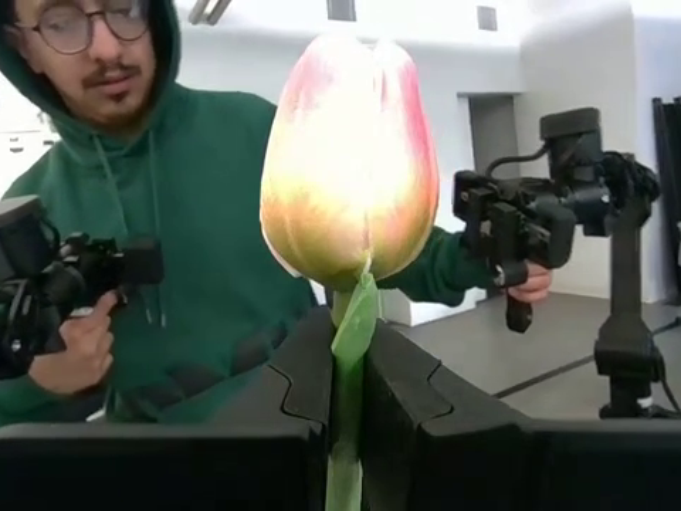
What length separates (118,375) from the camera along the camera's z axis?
0.540 meters

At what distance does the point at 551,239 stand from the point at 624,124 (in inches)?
145.92

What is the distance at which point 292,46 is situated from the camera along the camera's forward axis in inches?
135.37

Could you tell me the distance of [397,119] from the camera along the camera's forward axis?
3.35 inches

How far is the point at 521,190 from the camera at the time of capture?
513mm

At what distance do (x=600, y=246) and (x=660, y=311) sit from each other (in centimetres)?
64.1

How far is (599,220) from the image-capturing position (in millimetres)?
549

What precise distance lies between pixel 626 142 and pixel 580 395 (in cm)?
200.4

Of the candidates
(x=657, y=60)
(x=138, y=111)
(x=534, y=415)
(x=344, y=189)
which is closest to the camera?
(x=344, y=189)

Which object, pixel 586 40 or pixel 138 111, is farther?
pixel 586 40

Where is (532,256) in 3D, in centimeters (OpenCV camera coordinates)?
(20.0, 0.1, 49.8)

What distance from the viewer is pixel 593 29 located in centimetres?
362.7

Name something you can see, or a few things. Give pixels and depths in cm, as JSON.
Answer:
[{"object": "pink tulip bud", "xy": [349, 161], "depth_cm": 8.1}]

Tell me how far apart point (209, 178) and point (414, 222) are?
51.4cm

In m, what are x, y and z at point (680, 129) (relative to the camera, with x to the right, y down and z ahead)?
(2.409, -0.893, 3.442)

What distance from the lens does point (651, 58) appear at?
135.62 inches

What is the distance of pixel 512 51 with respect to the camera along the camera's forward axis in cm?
425.1

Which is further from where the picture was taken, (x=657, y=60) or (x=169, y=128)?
(x=657, y=60)
